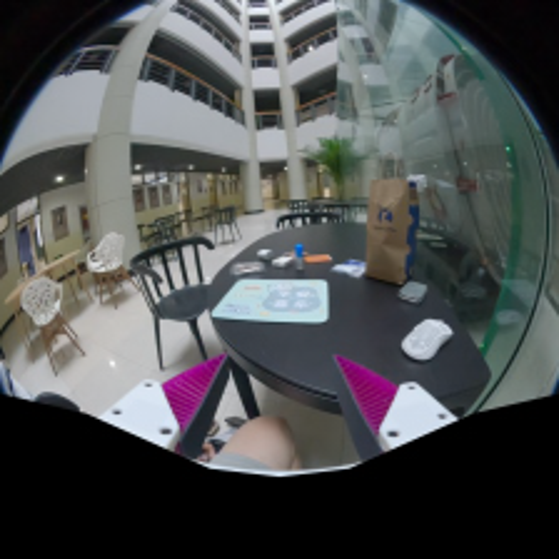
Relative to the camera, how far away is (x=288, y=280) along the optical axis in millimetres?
632

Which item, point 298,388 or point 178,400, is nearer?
point 178,400

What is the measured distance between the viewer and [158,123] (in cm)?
308.4

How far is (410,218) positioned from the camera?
0.470 metres

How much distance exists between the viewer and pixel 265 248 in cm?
100.4

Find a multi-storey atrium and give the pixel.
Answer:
(213, 88)

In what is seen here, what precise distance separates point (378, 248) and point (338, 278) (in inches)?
5.77

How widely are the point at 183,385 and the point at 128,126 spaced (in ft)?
14.879

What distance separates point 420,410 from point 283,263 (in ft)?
2.248

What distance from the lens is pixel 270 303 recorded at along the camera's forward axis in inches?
20.27

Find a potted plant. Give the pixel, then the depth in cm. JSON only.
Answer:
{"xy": [333, 165], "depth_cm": 450.5}

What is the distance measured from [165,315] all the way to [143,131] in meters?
4.074

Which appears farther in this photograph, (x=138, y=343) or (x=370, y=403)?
(x=138, y=343)

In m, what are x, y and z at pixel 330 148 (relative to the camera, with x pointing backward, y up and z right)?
(-4.322, 3.020, 1.176)

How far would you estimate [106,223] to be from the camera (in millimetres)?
2531

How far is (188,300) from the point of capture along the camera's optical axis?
120.1 centimetres

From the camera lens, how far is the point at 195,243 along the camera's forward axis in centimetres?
134.6

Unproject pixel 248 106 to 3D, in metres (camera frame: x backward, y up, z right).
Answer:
(-5.722, 5.987, -1.097)

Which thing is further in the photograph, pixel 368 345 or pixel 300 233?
pixel 300 233
